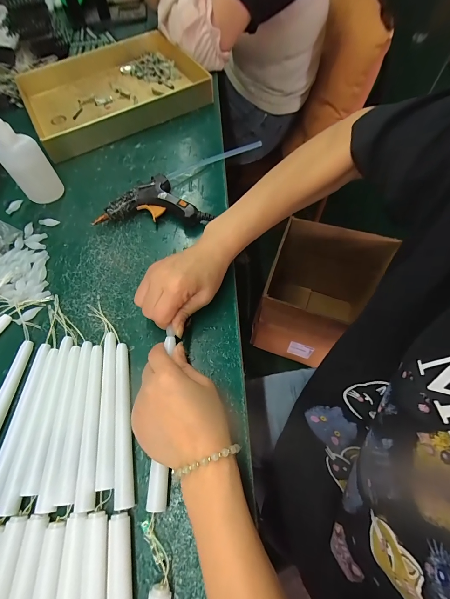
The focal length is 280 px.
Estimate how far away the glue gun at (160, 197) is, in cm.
39.1
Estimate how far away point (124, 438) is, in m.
0.262
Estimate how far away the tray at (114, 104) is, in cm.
51.3
